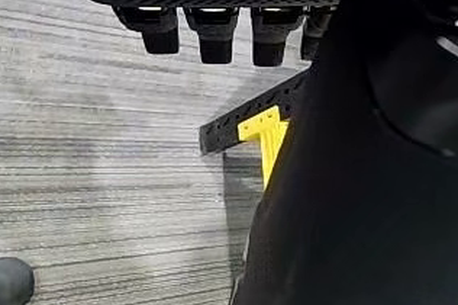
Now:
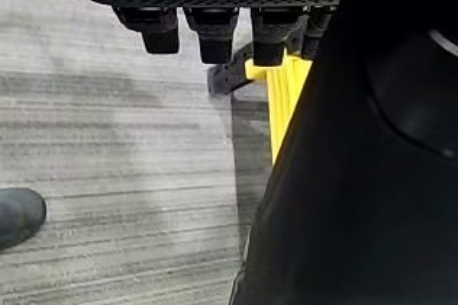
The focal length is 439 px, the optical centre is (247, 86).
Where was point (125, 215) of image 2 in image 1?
[115, 282]
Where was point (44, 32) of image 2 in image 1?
[36, 96]
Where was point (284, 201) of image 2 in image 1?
on the gripper
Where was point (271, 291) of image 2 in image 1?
on the gripper
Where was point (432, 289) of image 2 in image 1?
on the gripper
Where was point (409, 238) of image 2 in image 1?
on the gripper
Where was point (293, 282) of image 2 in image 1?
on the gripper
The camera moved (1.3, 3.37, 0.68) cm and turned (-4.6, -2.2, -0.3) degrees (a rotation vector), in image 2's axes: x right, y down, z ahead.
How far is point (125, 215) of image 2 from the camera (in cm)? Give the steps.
Match in image 1: (115, 282)
Lens distortion: small
Without the rotation = (115, 282) rotated by (4.6, 2.2, 0.3) degrees = (136, 239)
Shift in y = 239 - 215 = 24 px
Pixels from centre = 239 - 86 = 153 px
Depth = (focal length * move down - pixels from centre * move ahead) / shift = (439 * 3.37 - 153 * 0.68) / 24 = (1479.43 - 104.04) / 24 = 1375.39 / 24 = 57.3 cm
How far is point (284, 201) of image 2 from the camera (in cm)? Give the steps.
Match in image 1: it moves with the camera, so can't triangulate
Estimated depth ~ 7.1 cm
